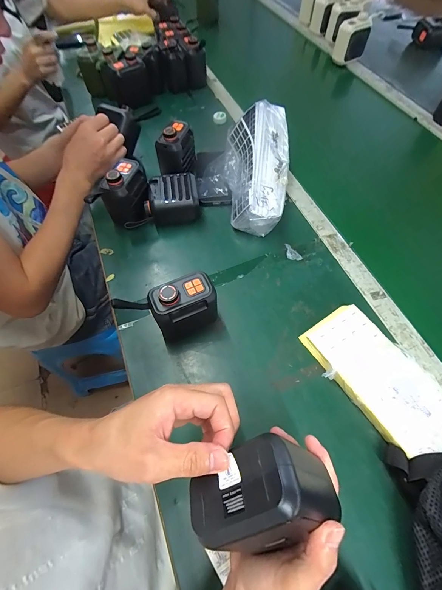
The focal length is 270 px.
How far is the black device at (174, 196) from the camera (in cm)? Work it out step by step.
Opposite edges: (174, 174), (174, 225)
True size ≈ 9.9 cm
Size in pixels = 225 - 174 = 51 px
Depth = focal length × true size / size in pixels = 270 × 9.9 / 51 = 52.4 cm
